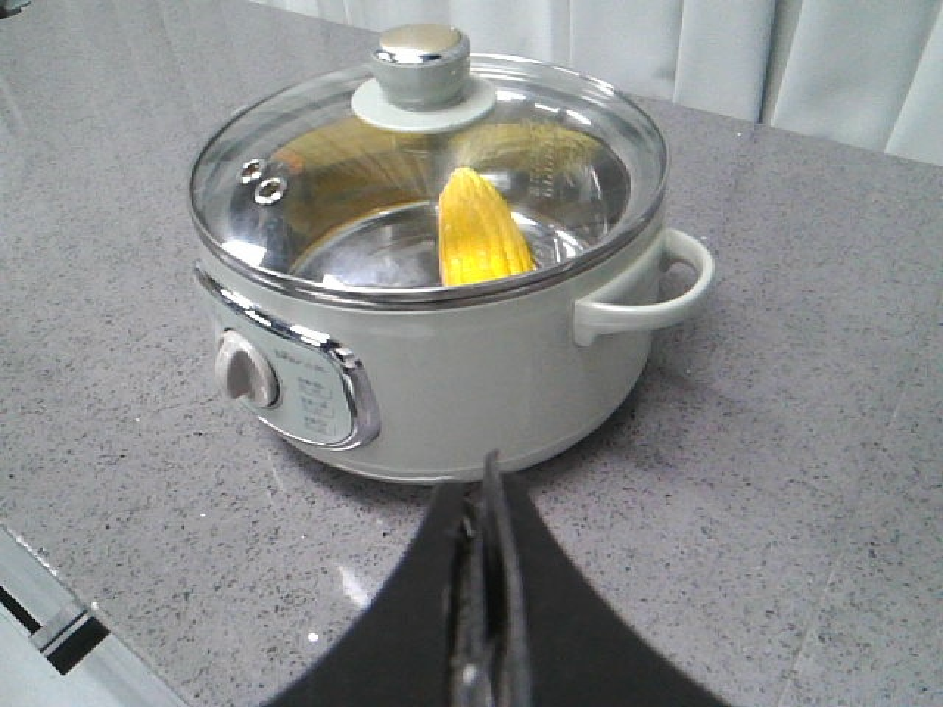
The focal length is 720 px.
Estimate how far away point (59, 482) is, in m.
0.401
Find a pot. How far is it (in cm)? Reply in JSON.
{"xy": [394, 374], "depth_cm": 30.7}
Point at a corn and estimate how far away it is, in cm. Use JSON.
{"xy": [482, 246], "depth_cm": 38.6}
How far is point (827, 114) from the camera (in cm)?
63.7
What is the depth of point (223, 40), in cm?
89.8
